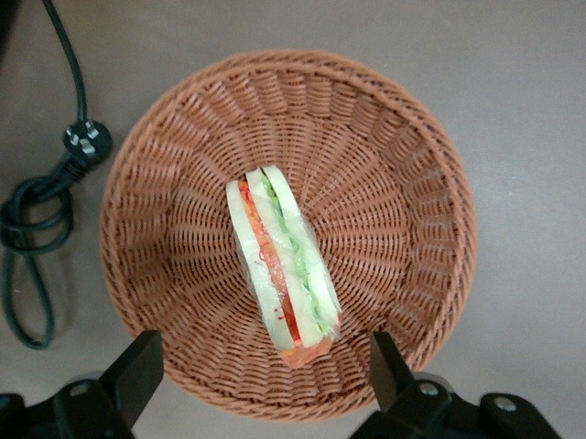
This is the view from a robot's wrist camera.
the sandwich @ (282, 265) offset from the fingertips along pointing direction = 7 cm
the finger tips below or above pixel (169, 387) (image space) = Above
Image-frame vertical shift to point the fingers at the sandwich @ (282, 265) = Up
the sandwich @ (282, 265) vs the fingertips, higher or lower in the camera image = Higher
